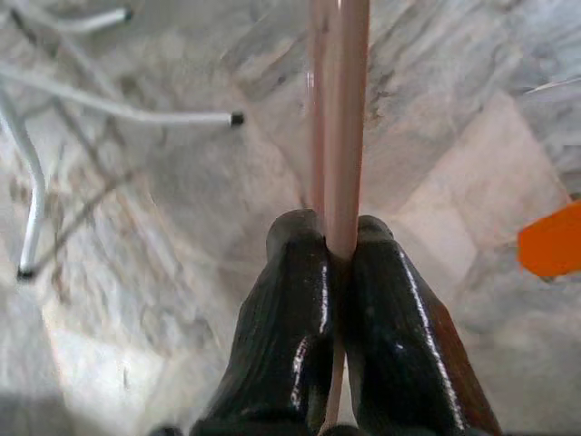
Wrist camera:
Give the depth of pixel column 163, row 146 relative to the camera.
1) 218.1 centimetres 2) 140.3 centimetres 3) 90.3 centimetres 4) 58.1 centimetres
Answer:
3)
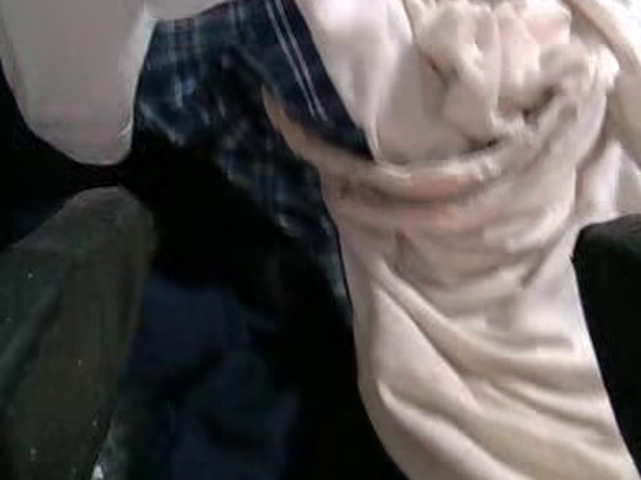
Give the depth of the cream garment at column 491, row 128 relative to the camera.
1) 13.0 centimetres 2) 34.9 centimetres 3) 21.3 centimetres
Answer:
3)
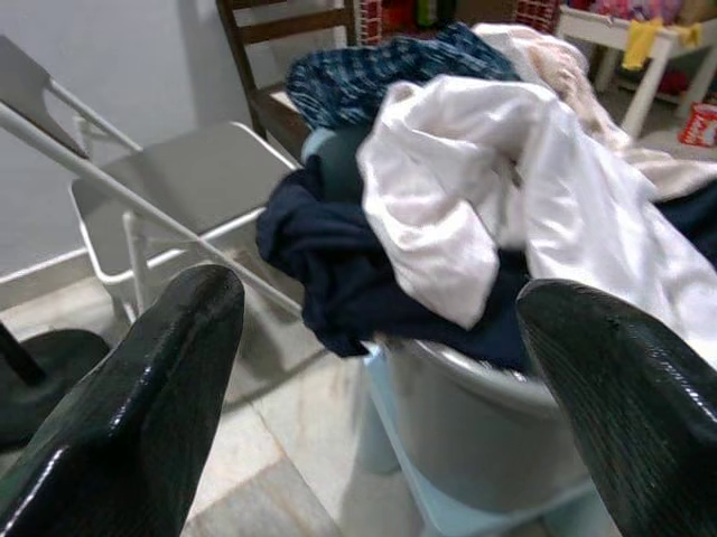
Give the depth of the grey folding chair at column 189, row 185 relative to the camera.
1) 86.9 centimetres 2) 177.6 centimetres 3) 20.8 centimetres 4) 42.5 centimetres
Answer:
1)
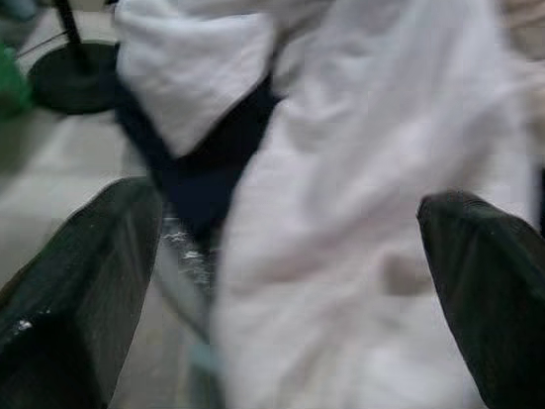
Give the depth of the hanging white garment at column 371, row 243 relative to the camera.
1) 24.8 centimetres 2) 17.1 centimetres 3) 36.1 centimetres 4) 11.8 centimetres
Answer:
2)
